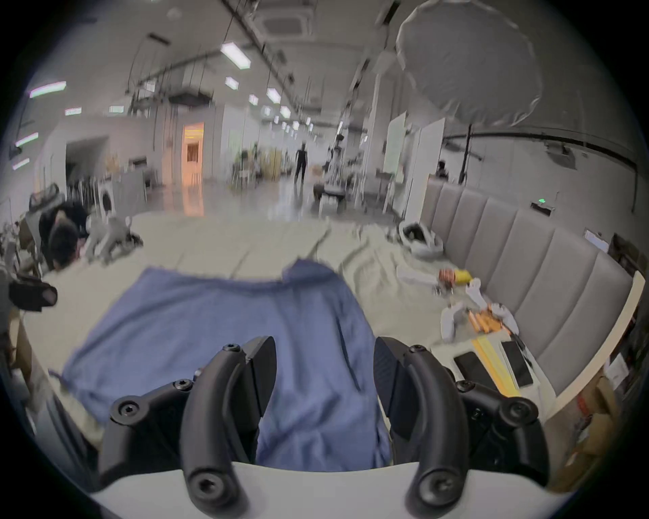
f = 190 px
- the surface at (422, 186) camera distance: 2.6 m
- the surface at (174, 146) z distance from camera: 4.8 m
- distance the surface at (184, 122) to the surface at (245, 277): 8.1 m
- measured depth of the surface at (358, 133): 5.9 m
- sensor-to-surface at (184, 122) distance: 4.5 m
